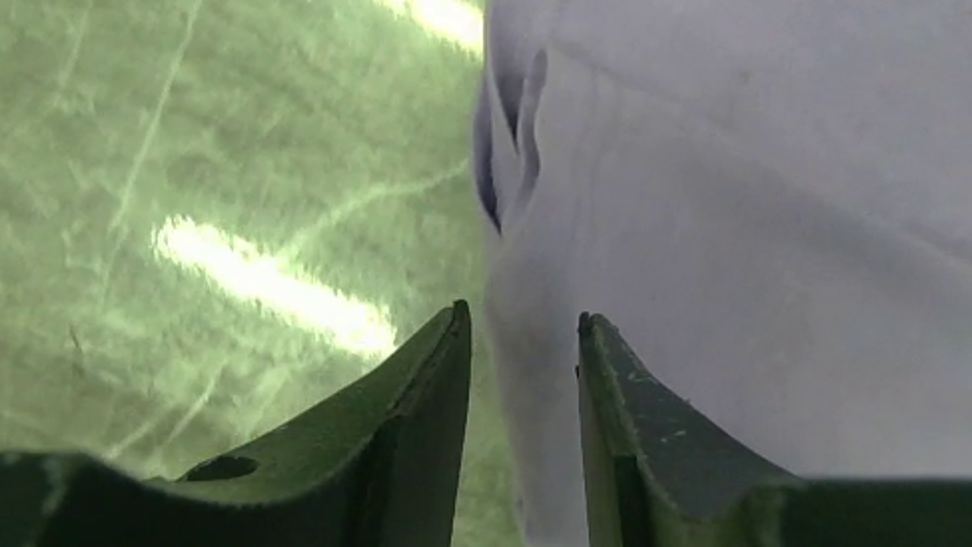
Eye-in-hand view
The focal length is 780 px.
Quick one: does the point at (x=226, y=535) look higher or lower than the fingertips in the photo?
lower
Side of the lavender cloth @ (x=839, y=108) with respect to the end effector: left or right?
right
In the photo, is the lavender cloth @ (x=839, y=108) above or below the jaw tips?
above
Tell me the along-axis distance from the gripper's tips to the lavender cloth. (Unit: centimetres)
6.4 cm
